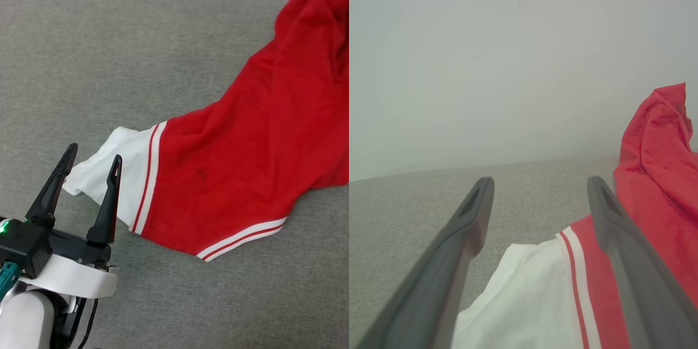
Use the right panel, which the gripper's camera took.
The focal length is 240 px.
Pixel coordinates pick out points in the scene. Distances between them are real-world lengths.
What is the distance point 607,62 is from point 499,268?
48.1cm

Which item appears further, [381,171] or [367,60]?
[381,171]

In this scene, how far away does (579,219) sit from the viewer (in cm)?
26.8

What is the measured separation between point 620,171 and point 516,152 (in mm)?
324

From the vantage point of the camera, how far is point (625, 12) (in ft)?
1.480

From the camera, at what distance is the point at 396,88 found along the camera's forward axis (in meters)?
0.532

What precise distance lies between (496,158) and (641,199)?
1.351ft

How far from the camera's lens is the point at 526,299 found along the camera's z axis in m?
0.199

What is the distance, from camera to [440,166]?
0.632m

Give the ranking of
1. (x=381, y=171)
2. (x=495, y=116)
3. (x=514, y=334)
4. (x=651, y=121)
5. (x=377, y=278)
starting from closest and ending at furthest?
(x=514, y=334), (x=377, y=278), (x=651, y=121), (x=495, y=116), (x=381, y=171)

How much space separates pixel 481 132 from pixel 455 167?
12.2 centimetres

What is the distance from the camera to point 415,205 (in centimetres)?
33.5

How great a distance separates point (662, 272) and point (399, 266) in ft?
0.830

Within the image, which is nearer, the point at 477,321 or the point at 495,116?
the point at 477,321

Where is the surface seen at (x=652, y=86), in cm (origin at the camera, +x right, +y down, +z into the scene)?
(30.6, -21.0, 52.6)

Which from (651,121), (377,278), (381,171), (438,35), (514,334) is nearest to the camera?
(514,334)

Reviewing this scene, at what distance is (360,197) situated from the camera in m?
0.379

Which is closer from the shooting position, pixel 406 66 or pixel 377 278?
pixel 377 278

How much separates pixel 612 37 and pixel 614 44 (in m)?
0.015

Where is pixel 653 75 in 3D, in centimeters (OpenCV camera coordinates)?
(30.3, -23.2, 51.3)

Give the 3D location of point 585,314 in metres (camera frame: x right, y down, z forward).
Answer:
(0.047, 0.107, 0.178)

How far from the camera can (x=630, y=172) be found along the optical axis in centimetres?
32.1

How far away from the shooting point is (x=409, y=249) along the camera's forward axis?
265 millimetres
